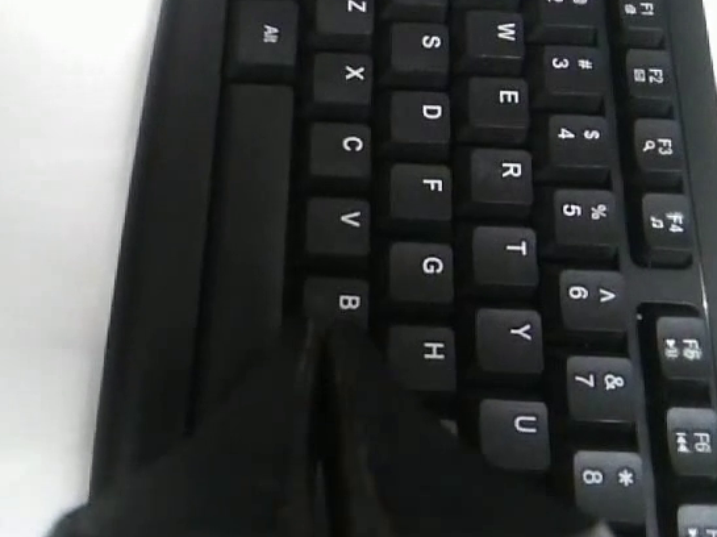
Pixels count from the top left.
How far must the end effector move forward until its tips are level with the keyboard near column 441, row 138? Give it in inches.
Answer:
2.0 inches
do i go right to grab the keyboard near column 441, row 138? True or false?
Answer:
true
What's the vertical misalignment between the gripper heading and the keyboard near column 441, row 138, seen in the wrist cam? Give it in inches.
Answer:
1.4 inches up
